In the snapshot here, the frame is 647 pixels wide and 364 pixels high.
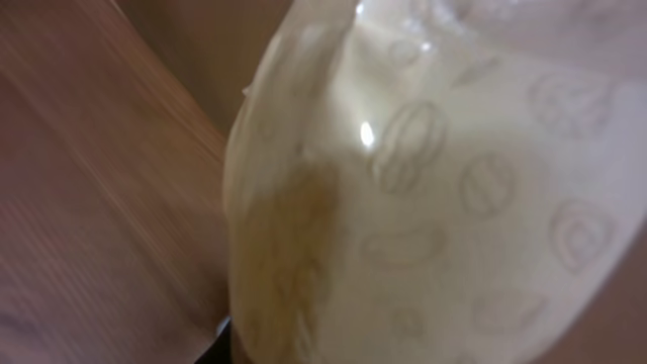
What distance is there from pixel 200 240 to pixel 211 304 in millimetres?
66

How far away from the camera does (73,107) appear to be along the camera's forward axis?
34.2cm

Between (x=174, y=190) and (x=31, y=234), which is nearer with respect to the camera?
(x=31, y=234)

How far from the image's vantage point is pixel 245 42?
1.247 feet

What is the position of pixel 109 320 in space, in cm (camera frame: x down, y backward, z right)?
(10.8, -25.1, -16.3)

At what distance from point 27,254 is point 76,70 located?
227 millimetres

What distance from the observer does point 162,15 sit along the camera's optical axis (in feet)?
1.486

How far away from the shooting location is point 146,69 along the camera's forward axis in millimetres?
431

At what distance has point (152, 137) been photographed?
1.221ft

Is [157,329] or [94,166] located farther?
[94,166]

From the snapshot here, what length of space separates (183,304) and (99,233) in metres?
0.096

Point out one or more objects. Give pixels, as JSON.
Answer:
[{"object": "packet", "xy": [434, 192]}]

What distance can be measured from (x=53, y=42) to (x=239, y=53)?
21.5 cm

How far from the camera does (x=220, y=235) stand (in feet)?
1.126

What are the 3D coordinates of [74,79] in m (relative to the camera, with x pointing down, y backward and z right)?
(-0.114, -0.364, -0.276)

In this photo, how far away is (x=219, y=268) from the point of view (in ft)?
1.052

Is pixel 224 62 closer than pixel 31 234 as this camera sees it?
No

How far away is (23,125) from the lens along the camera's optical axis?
12.03 inches
